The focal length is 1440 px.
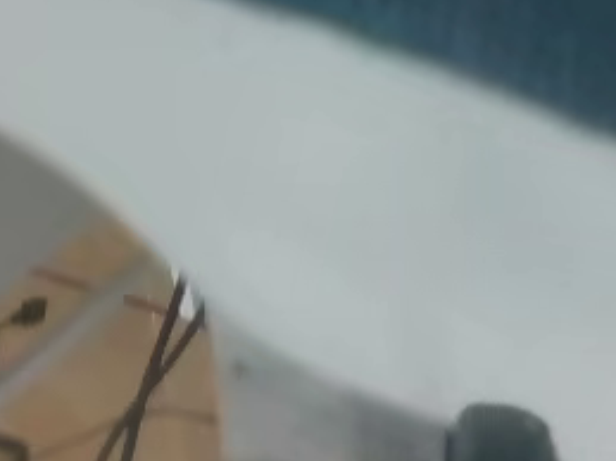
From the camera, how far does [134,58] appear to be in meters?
0.206

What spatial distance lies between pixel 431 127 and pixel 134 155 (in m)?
0.054

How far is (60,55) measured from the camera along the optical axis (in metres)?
0.214

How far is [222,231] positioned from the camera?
21.4 cm

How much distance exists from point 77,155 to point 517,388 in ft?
0.251

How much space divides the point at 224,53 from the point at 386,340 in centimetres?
4.7

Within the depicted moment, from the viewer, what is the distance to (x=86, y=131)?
220 millimetres

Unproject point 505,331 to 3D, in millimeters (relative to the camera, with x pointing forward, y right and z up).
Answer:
(193, 26, -13)

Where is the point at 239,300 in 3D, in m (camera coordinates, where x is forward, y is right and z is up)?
(0.219, -0.010, -0.011)

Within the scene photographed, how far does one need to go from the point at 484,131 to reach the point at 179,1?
4.7 cm

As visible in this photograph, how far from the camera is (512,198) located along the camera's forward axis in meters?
0.181

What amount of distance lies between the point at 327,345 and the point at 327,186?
0.092 ft

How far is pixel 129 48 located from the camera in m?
0.206

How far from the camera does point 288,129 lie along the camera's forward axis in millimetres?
197

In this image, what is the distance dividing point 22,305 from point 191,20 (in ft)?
4.720

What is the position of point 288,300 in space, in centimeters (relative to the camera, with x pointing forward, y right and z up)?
(21.4, -0.3, -1.0)

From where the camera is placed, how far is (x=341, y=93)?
0.189 meters

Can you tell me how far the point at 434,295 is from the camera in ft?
0.647
